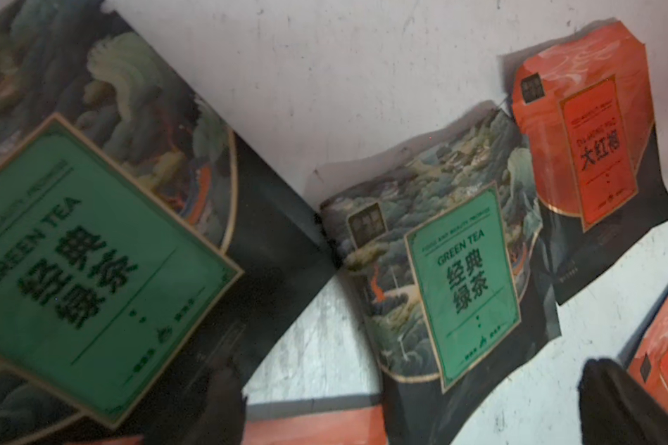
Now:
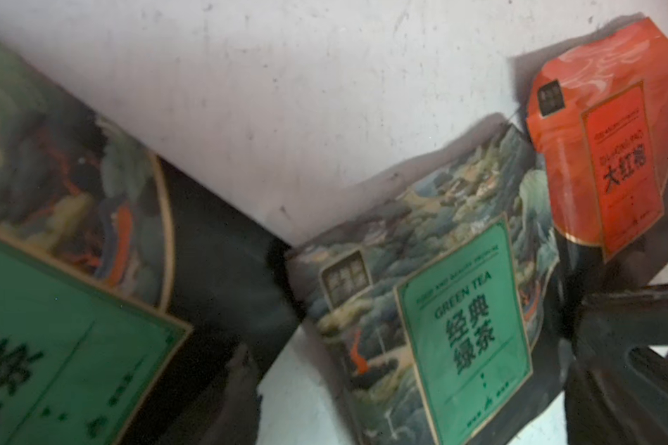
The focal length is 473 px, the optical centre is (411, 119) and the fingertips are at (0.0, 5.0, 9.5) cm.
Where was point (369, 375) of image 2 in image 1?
[385, 304]
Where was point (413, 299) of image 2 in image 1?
[420, 247]
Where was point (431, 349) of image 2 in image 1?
[435, 290]
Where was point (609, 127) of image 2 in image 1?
[584, 114]
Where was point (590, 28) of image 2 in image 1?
[568, 30]
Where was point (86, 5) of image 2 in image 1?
[173, 9]
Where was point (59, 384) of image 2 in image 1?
[144, 294]
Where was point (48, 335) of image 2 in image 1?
[142, 253]
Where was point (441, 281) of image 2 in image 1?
[443, 234]
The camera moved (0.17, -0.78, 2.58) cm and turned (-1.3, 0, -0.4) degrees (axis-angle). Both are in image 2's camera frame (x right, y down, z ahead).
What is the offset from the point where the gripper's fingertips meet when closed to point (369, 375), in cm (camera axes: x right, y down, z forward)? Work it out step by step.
In image 1: (385, 304)
Lens distortion: small
Without the rotation = (385, 304) rotated by (1.3, 0, 0.4) degrees = (384, 292)
Shift in y = 292 - 375 = -83 px
Pixels from centre = 292 - 119 = 173 px
Depth = (focal length · move down - pixels from centre · move ahead) / shift = (473 · (-0.78) - 173 · 2.58) / (-83) = (-368.94 - 446.34) / (-83) = -815.28 / (-83) = 9.8 cm
Right of the camera ≈ -0.9 cm
Down from the camera ≈ 5.0 cm
From the fingertips = (right, down, depth) - fingertips = (-0.9, 5.0, 9.8) - (0.0, 5.0, 9.5) = (-0.9, 0.0, 0.3) cm
Between the fingers? yes
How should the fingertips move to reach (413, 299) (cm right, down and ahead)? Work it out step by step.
In image 1: (420, 247)
Lens distortion: small
Without the rotation = (420, 247) rotated by (1.3, 0, 0.4) degrees = (419, 236)
Shift in y = 236 - 299 = -63 px
Pixels from centre = 236 - 119 = 117 px
Depth = (focal length · move down - pixels from centre · move ahead) / shift = (473 · (-0.78) - 117 · 2.58) / (-63) = (-368.94 - 301.86) / (-63) = -670.8 / (-63) = 10.6 cm
Right of the camera ≈ 0.0 cm
Down from the camera ≈ 3.8 cm
From the fingertips = (right, down, depth) - fingertips = (0.0, 3.8, 10.6) - (0.0, 5.0, 9.5) = (0.0, -1.2, 1.1) cm
Between the fingers? no
